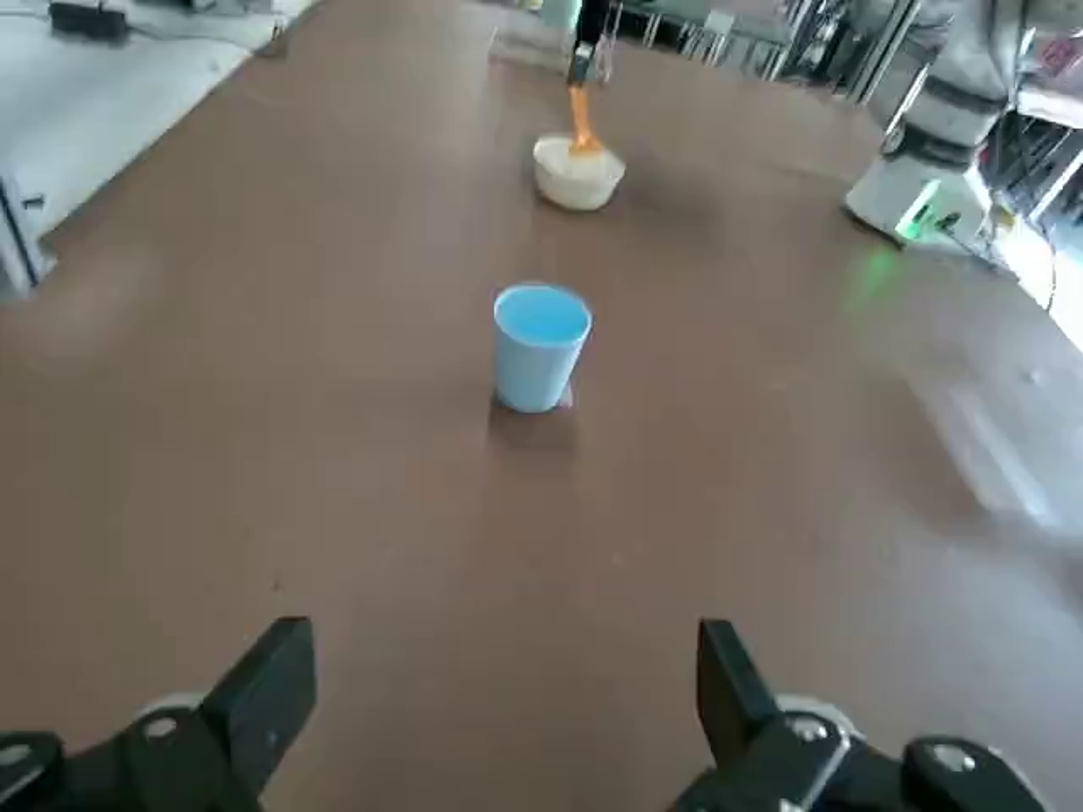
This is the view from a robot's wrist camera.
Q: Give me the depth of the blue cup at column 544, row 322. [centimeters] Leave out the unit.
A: 54.2
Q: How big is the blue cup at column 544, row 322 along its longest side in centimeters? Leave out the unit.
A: 10.4
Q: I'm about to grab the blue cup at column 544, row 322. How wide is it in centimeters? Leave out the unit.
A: 6.6
